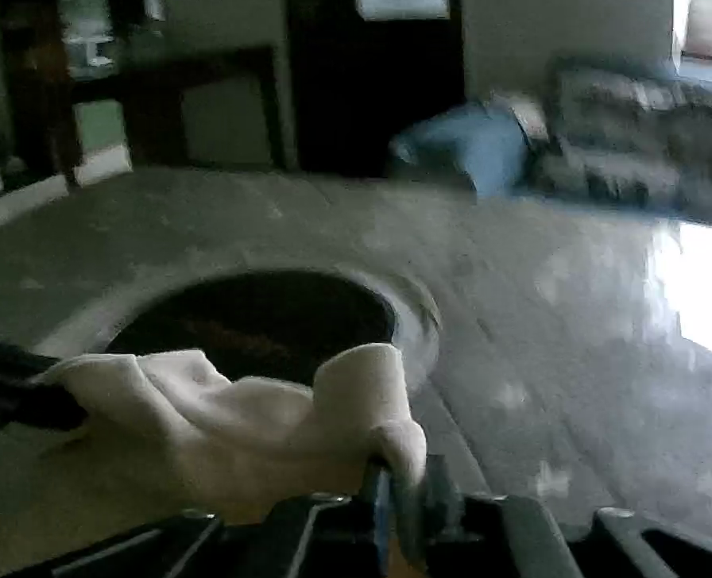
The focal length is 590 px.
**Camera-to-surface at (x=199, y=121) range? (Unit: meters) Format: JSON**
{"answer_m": 3.06}

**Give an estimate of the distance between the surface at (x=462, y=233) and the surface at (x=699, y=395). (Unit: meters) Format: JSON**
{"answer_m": 0.30}

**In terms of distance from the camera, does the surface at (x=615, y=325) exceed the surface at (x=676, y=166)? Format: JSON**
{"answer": false}

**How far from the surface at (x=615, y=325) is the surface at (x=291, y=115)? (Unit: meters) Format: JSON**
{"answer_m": 2.52}

